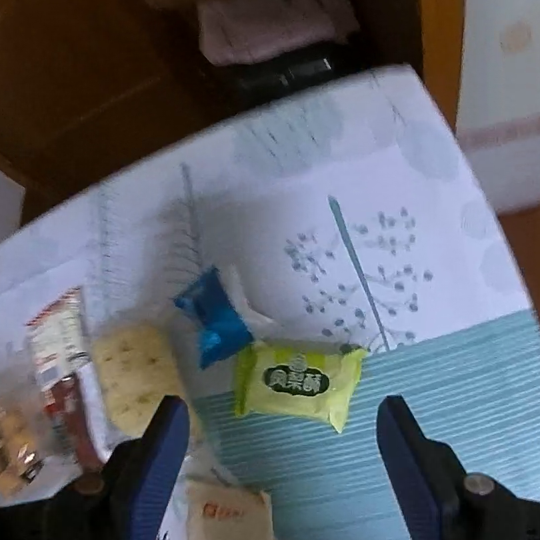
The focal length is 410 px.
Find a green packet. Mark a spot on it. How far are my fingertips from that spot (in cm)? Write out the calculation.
Where the fingertips would meet: pixel (285, 410), depth ≈ 12.9 cm
Green packet: pixel (279, 379), depth ≈ 22.6 cm
Forward = object depth - fingertip depth = 22.6 - 12.9 = 9.7 cm
Right of the fingertips ≈ -0.3 cm
Down from the fingertips ≈ 0.9 cm
Distance = sqrt(forward^2 + right^2 + down^2) = sqrt(9.7^2 + (-0.3)^2 + 0.9^2) = 9.7 cm
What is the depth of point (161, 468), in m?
0.092
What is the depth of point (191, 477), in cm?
24.0
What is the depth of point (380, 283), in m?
0.241
